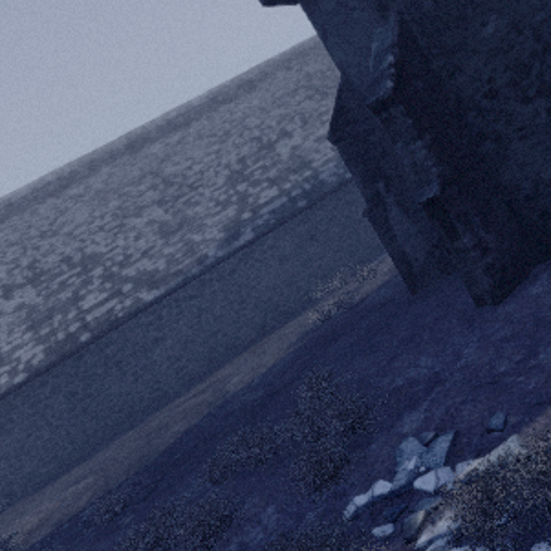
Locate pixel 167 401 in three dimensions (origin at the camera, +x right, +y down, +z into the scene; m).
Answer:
(-3.08, 3.81, 19.34)

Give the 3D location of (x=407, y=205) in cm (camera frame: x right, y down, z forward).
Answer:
(301, -159, 1280)

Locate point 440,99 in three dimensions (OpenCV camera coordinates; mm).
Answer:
(2890, -3084, 9705)

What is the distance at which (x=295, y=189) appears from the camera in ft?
68.7

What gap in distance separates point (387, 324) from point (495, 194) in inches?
154

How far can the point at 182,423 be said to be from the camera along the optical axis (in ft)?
51.4

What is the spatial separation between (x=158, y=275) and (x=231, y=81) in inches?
421

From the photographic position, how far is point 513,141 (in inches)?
374

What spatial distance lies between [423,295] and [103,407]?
1147cm

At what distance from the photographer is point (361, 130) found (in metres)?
12.6

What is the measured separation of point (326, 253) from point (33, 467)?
10929 millimetres

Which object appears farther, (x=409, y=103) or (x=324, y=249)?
(x=324, y=249)

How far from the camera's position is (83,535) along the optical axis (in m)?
12.4

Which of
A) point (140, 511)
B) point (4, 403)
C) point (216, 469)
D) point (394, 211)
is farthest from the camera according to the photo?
point (4, 403)

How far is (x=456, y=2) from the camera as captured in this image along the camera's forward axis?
9.08 m

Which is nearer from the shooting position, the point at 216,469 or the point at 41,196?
the point at 216,469

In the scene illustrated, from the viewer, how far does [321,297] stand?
64.3 feet

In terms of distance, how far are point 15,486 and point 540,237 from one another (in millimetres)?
16882

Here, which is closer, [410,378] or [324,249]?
[410,378]

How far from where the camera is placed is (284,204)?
2066cm

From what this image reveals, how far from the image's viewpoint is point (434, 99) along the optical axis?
31.7ft

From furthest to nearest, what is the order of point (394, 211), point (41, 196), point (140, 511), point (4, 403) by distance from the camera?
point (41, 196) → point (4, 403) → point (394, 211) → point (140, 511)

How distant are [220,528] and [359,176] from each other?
24.8 feet
